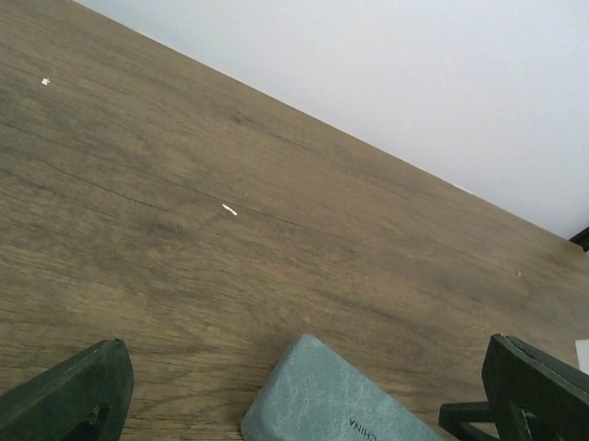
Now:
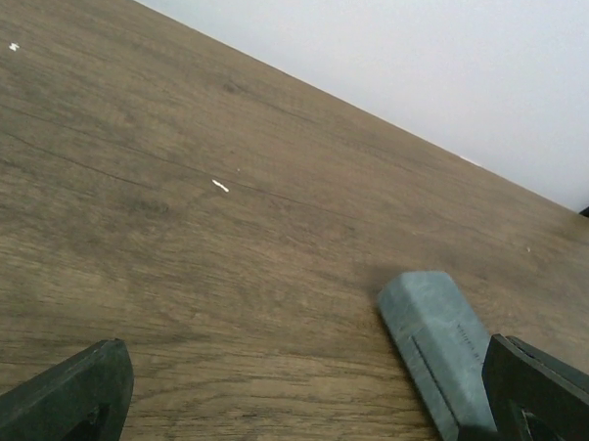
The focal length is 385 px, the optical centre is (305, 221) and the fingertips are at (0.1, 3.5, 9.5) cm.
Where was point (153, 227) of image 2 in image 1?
[168, 246]
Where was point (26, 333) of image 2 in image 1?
[57, 341]
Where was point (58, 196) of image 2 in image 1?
[84, 216]
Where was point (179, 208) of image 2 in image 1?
[192, 230]
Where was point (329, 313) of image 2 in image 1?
[330, 329]
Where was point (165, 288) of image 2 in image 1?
[180, 303]
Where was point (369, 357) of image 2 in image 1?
[368, 371]
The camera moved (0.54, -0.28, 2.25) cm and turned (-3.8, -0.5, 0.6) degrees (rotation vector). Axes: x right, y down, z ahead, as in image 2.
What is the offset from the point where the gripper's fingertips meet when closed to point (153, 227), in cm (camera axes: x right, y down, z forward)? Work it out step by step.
Same point in image 1: (168, 246)
Lens distortion: small, but the parallax is too slight for a reliable depth
Depth by eye ≈ 24.6 cm
Right of the camera = (x − centre x) × depth / focal length = (153 − 305) × 24.6 / 385 = -9.7 cm
Down from the camera = (y − centre y) × depth / focal length = (227 − 221) × 24.6 / 385 = 0.4 cm
Offset = (right, down, depth) − fingertips = (-9.7, 0.4, 24.6) − (0.1, 3.5, 9.5) = (-9.8, -3.1, 15.1) cm
Between the fingers? no
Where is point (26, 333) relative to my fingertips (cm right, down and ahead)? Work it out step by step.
Same point in image 1: (57, 341)
Lens distortion: small
With the camera's turn undone = (57, 341) rotated by (3.8, 0.5, -0.6) degrees = (67, 315)
Parallax in x = 67 − 26 = 41 px
Pixels from centre = 67 − 305 = -238 px
Depth = (focal length × move right − pixels from centre × move ahead) / parallax = (385 × 0.54 − (-238) × 2.25) / 41 = (207.9 − (-535.5)) / 41 = 743.4 / 41 = 18.1 cm
Right of the camera ≈ -13.3 cm
Down from the camera ≈ 5.4 cm
Offset = (right, down, depth) − fingertips = (-13.3, 5.4, 18.1) − (0.1, 3.5, 9.5) = (-13.4, 1.9, 8.6) cm
Between the fingers? no
